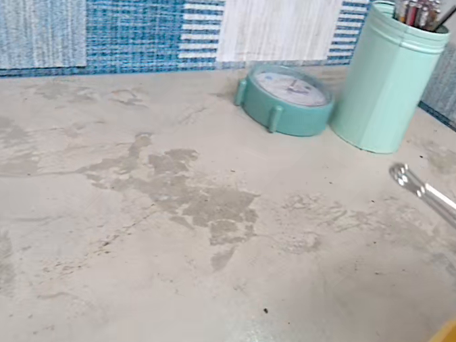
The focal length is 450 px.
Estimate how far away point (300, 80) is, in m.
0.636
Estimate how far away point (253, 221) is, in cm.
43.6
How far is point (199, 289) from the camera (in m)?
0.357
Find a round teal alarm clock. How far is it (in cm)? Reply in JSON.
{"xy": [283, 96], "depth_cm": 57.6}
